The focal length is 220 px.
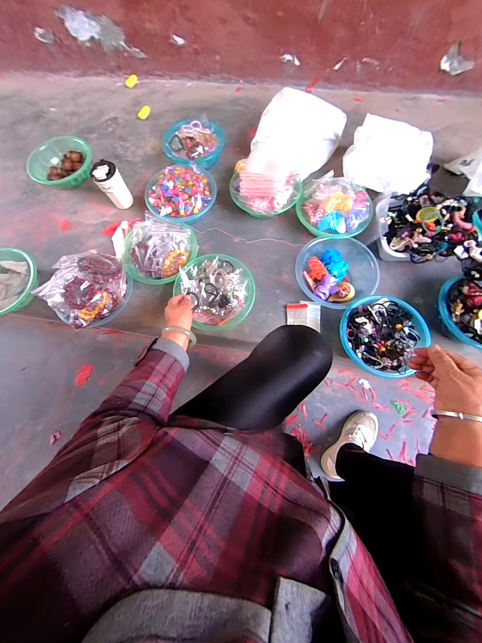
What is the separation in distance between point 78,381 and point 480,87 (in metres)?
2.07

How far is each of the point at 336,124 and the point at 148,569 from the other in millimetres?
1263

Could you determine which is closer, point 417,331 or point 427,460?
point 427,460

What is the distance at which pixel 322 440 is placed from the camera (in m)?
0.76

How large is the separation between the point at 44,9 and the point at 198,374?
164.8cm

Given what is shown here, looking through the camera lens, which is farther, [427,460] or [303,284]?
[303,284]

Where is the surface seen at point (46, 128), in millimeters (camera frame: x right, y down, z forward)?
(-889, -878, 998)

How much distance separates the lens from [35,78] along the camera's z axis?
105.6cm

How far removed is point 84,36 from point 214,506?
5.728 ft

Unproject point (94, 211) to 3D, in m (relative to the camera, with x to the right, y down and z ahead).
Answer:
(-0.605, -0.455, 0.905)

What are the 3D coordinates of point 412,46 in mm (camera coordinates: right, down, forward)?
(667, -1069, 850)

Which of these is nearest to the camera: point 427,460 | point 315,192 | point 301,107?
point 427,460

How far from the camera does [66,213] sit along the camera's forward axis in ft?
2.89

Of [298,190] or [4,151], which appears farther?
[4,151]

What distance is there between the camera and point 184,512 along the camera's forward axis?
17.7cm

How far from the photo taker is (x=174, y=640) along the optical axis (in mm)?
119

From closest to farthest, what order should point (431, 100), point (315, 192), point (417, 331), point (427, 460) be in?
point (427, 460)
point (417, 331)
point (315, 192)
point (431, 100)

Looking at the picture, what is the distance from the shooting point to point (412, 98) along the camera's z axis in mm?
992

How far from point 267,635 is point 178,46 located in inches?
63.77

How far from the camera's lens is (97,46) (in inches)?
38.80

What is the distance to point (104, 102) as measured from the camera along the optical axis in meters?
1.09

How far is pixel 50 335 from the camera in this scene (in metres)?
0.95

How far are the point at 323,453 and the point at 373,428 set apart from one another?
7.27 inches
